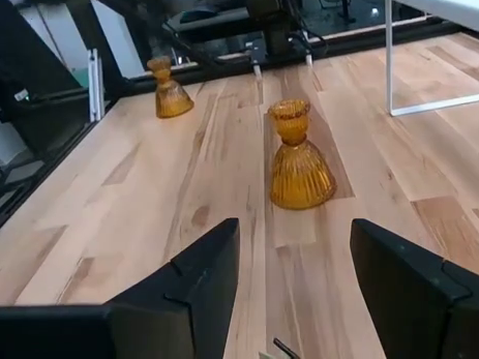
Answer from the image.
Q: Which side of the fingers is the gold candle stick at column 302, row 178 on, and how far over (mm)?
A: Right by 20 mm.
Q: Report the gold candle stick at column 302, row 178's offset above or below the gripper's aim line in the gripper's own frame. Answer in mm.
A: Down by 59 mm.
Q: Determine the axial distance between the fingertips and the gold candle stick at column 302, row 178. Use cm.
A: Approximately 19.9 cm.
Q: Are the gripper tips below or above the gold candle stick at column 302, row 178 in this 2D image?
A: Below.
